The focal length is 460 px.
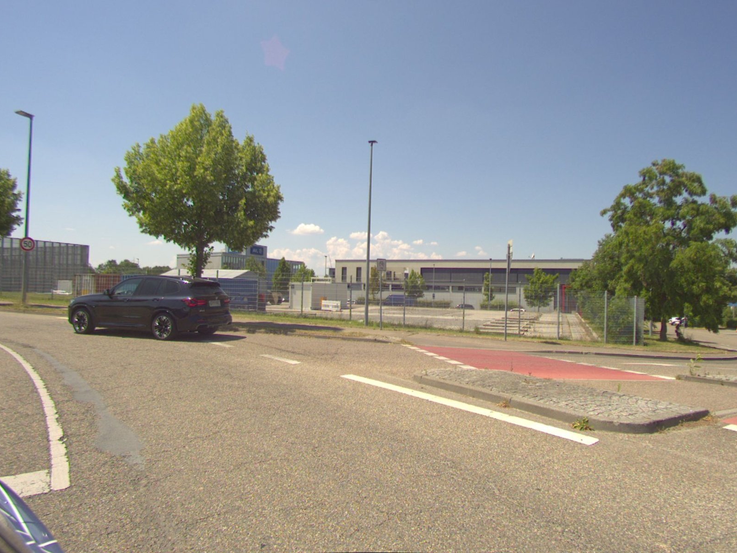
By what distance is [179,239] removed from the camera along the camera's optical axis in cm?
1758

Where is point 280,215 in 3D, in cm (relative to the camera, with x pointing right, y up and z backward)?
(-310, 209, -1619)

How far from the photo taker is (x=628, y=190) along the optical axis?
23.7 m

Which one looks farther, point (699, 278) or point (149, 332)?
point (699, 278)

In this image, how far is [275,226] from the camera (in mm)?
16521

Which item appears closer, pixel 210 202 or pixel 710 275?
pixel 210 202

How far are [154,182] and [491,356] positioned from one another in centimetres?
1162

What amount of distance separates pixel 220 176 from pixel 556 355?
11.4 m

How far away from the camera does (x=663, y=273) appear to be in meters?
23.6

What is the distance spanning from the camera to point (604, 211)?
25.1 meters

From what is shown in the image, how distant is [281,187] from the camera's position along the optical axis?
16746 mm

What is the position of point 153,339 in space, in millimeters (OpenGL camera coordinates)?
(-5762, -1644, -12391)

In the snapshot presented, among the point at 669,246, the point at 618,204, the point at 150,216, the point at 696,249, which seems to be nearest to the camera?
the point at 150,216

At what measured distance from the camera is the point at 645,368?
965 centimetres

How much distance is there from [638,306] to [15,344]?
21.3 m

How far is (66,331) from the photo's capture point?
13.8 metres

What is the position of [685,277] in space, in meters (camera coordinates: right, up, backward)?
(14.77, -0.05, -21.27)

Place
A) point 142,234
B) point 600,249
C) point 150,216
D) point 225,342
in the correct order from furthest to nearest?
point 600,249 > point 142,234 > point 150,216 > point 225,342

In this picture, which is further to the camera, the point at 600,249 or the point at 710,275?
the point at 600,249

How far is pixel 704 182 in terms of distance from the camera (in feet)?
76.9

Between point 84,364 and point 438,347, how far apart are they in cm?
861

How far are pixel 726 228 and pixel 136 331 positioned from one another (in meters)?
26.0

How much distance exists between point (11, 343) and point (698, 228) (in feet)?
86.3
